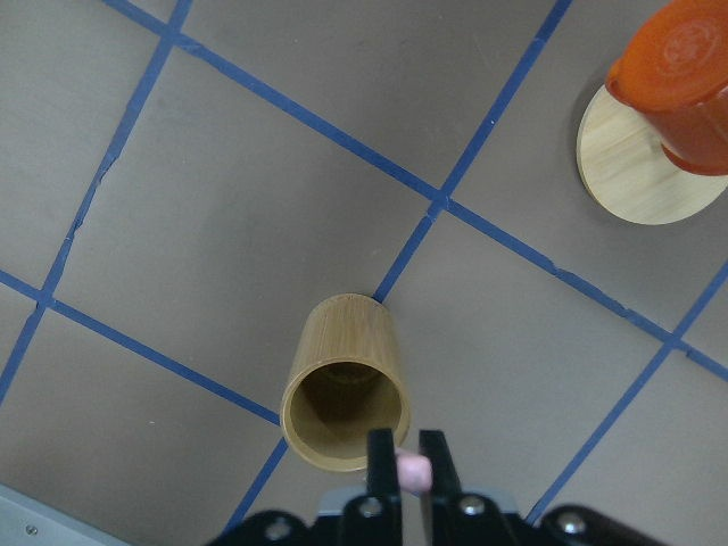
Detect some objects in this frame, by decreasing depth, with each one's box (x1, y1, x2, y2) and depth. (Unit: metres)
1. wooden cup: [281, 293, 411, 472], 0.446 m
2. round wooden coaster: [577, 86, 728, 225], 0.403 m
3. orange cup: [605, 0, 728, 175], 0.254 m

